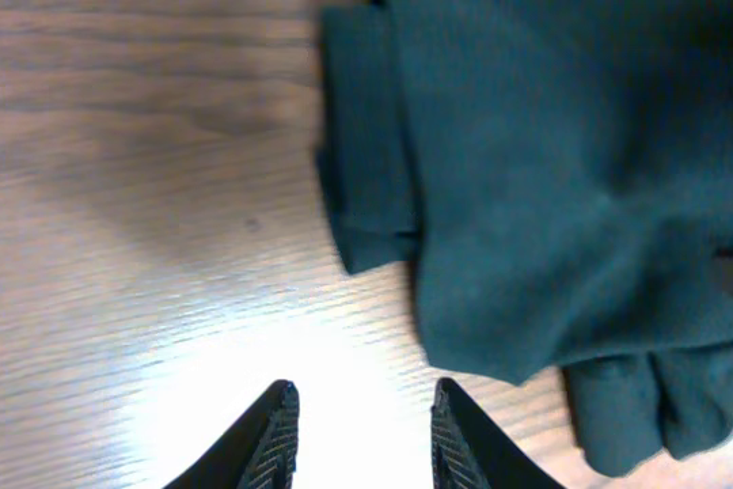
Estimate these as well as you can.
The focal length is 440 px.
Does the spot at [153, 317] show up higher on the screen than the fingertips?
Yes.

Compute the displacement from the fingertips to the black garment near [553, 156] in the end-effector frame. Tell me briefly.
91 mm right, 20 mm up and 129 mm forward.

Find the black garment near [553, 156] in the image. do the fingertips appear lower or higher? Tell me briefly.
The fingertips are lower in the image.

